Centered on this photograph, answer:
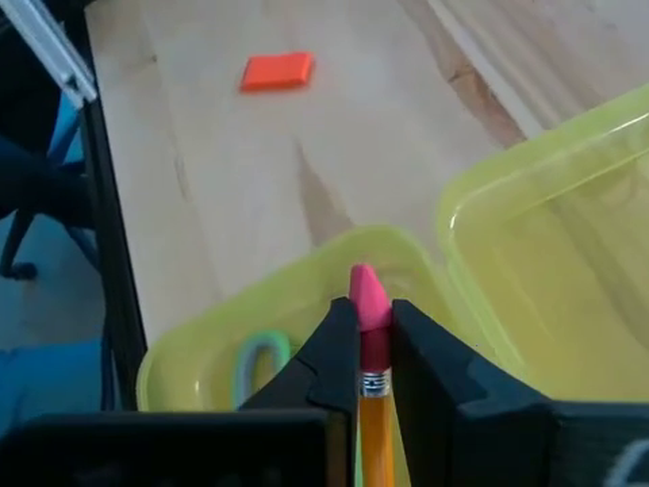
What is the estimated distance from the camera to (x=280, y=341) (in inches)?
8.39

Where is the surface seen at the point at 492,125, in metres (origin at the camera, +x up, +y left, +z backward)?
(0.060, -0.086, -0.222)

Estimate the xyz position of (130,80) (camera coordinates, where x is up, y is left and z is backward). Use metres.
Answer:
(0.125, 0.148, -0.338)

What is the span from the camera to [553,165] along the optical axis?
198 millimetres

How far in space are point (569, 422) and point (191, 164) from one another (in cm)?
27.9

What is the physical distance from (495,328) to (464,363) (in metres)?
0.129

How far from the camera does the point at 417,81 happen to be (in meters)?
0.246

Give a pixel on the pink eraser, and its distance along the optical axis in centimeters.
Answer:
(365, 290), 10.6 centimeters

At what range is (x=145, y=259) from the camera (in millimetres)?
272

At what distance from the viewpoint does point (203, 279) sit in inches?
9.89

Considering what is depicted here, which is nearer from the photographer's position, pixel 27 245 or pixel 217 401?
pixel 217 401

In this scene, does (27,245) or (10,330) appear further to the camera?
(27,245)

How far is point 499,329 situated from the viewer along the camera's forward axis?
18.8 centimetres

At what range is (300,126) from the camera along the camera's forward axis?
264 mm

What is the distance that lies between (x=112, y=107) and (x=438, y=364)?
0.341 m

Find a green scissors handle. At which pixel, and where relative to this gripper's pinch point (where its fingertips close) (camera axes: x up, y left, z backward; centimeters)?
[258,364], offset (-4.1, 4.5, -10.9)

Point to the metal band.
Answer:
(368, 386)

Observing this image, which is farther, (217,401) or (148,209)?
(148,209)

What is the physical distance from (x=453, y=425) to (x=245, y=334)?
177 mm

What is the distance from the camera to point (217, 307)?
0.225 meters
